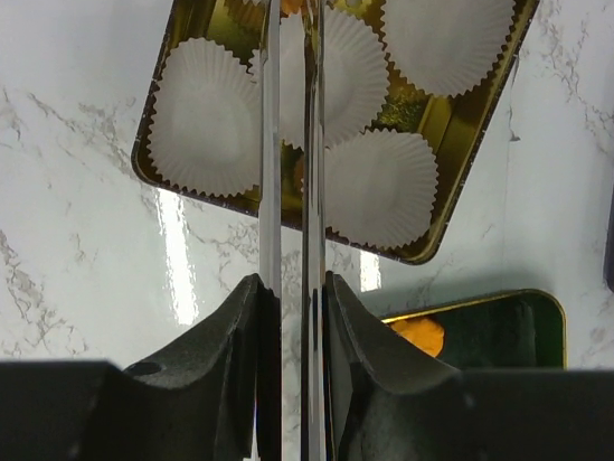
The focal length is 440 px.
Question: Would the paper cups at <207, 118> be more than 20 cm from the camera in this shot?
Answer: yes

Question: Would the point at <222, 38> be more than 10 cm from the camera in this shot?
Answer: yes

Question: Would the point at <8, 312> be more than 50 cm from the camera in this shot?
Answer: no

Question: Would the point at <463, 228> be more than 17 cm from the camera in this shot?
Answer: yes

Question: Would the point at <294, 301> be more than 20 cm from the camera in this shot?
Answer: yes

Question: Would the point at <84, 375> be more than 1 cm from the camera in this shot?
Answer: yes

